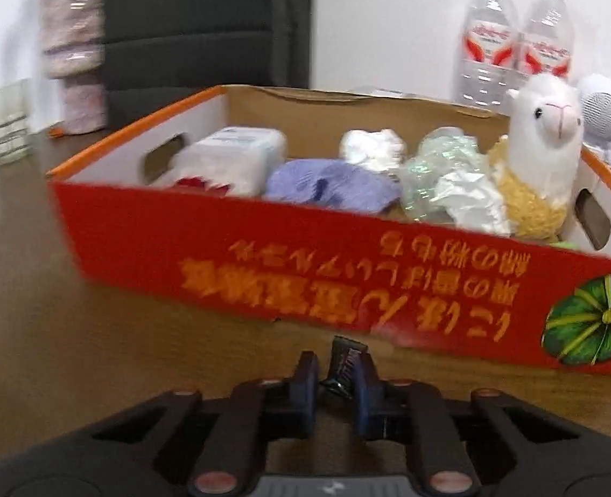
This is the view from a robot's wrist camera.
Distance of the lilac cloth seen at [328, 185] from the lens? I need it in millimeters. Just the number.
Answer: 239
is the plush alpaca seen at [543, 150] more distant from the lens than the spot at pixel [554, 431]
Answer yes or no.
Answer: yes
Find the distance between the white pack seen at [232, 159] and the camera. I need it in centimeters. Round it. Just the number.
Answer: 27
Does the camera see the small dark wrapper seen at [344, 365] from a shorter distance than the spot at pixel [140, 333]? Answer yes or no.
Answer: yes
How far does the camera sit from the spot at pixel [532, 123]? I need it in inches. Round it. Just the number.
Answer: 8
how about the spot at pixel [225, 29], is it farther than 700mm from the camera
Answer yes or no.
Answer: no
